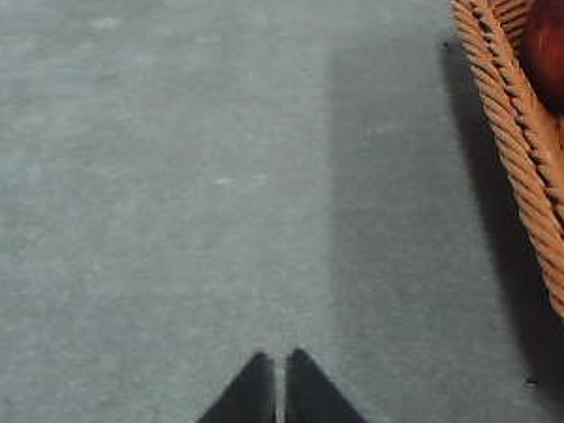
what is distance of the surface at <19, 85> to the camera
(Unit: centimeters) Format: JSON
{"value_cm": 46.5}
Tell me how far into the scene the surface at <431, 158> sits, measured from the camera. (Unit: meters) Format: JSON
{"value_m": 0.376}
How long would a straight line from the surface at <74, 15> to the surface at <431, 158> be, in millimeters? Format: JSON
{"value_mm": 282}
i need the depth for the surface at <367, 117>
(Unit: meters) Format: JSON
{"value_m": 0.411}
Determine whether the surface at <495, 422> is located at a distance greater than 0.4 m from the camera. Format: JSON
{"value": false}
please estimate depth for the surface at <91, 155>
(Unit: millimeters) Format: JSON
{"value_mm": 399}
